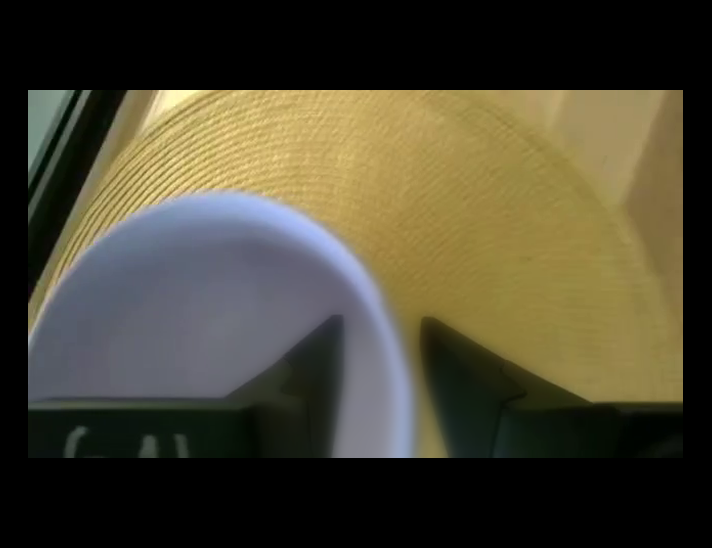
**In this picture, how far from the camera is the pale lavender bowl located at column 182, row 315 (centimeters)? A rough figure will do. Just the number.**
16

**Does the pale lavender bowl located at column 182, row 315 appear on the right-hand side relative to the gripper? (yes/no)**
No.

